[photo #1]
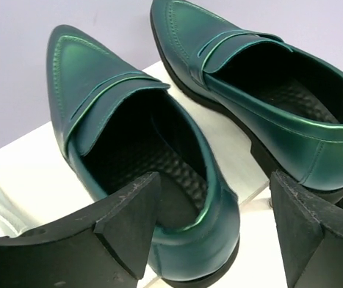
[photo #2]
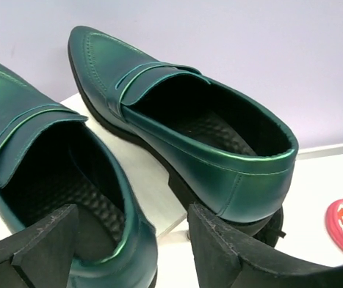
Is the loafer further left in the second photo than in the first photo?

yes

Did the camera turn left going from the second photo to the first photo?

yes

